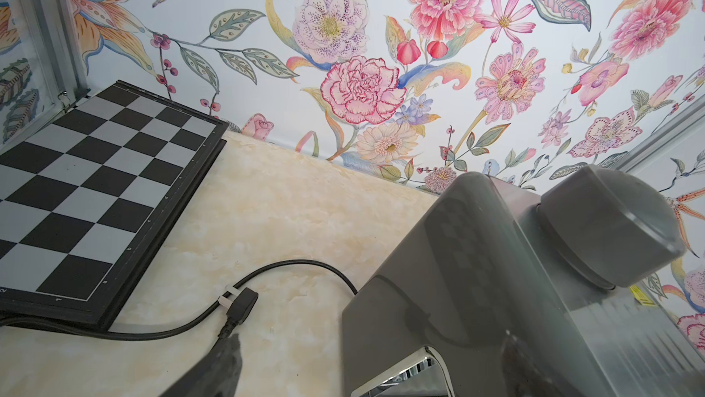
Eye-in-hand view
Question: Does reaching the grey coffee machine @ (532,355) mean moving the hand left or right?
[a] right
[b] left
Answer: a

Question: Does reaching the round grey knob @ (609,222) mean moving the hand left or right?
[a] right
[b] left
Answer: a

Question: Does reaching the chessboard @ (98,182) mean moving the hand left or right?
[a] left
[b] right
Answer: a

